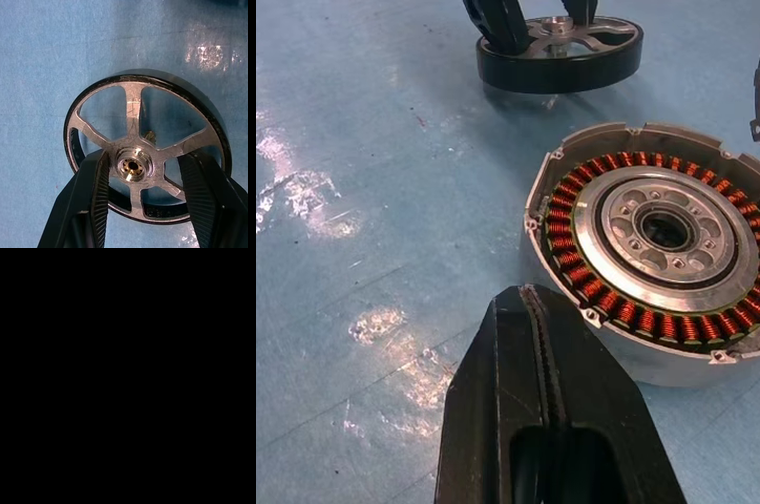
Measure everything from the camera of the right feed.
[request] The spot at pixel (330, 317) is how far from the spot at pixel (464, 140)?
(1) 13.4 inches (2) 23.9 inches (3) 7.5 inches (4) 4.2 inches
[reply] (4)
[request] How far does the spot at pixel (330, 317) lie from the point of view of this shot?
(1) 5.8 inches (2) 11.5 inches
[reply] (1)
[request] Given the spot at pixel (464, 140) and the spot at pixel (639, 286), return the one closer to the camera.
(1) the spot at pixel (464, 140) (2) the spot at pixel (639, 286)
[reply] (2)
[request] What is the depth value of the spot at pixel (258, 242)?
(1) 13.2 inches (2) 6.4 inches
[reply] (2)
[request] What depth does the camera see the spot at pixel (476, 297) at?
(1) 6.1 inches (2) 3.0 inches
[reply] (1)
